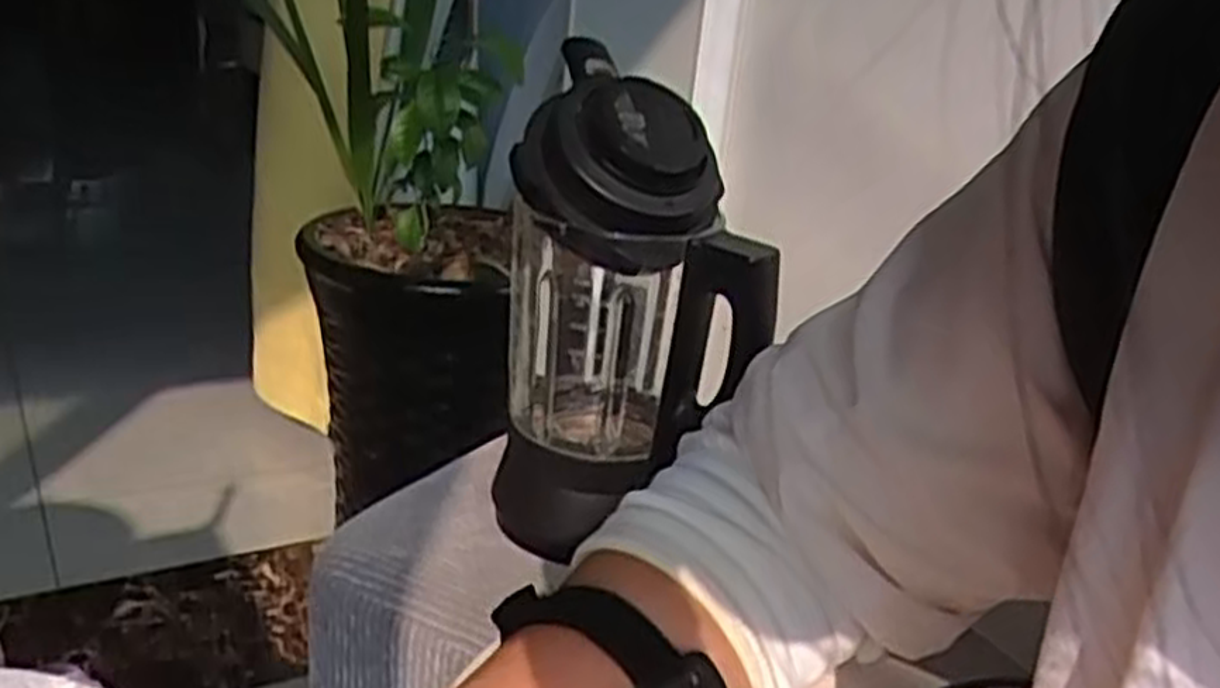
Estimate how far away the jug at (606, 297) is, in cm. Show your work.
Opposite edges: (593, 39), (563, 565)
Real size ≈ 38.3 cm
Size in pixels = √((593 - 563)² + (565 - 39)²) = 527 px
Focal length ≈ 1050 px
Distance = focal length × real size / size in pixels = 1050 × 38.3 / 527 = 76.3 cm
